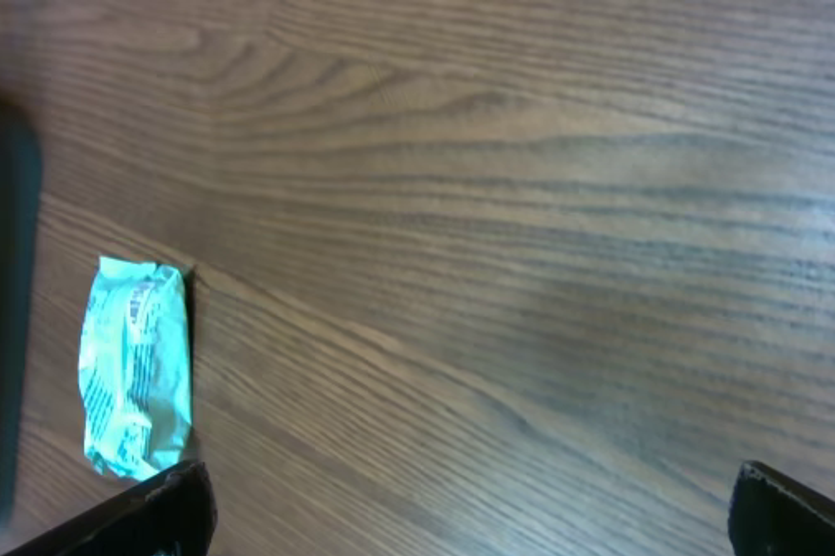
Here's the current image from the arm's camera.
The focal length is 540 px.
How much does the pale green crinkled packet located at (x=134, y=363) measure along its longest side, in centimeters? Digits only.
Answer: 12.3
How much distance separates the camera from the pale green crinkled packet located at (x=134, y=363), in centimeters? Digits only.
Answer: 29.2
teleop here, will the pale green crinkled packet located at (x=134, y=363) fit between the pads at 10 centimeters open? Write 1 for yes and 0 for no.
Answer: 1
